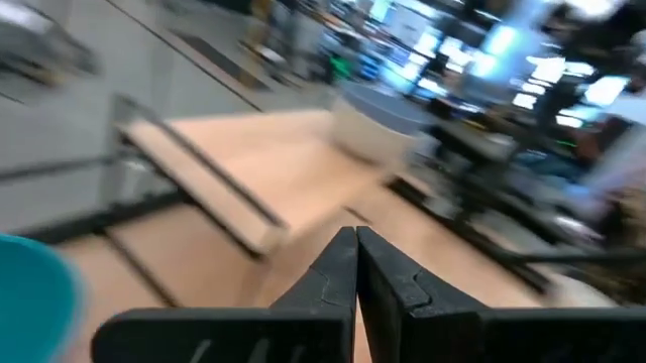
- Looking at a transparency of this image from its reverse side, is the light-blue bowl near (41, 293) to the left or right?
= right
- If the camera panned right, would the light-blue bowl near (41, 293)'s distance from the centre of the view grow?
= yes
